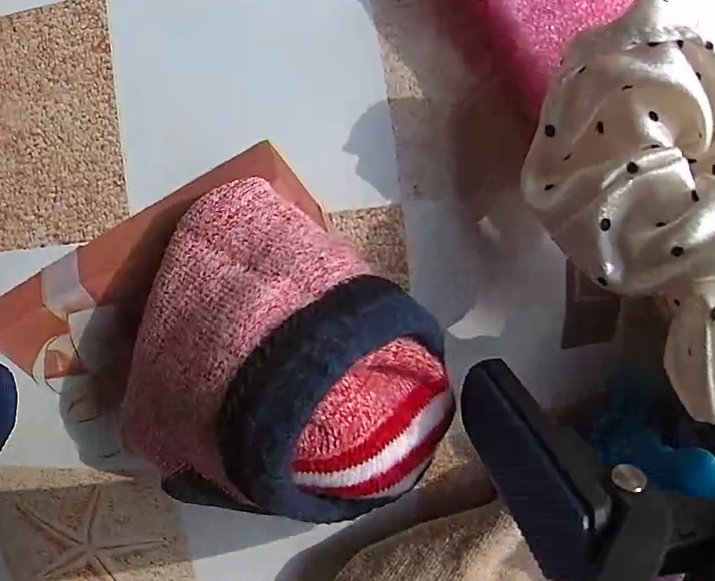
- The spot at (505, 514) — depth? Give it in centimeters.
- Approx. 12.3 cm
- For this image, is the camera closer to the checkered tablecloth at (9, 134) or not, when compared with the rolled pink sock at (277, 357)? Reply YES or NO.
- NO
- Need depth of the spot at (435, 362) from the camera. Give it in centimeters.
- Approx. 10.9 cm
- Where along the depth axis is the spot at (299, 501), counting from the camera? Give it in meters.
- Approx. 0.090 m
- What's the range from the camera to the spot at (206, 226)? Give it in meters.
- Approx. 0.107 m
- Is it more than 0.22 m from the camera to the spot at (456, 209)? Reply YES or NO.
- NO
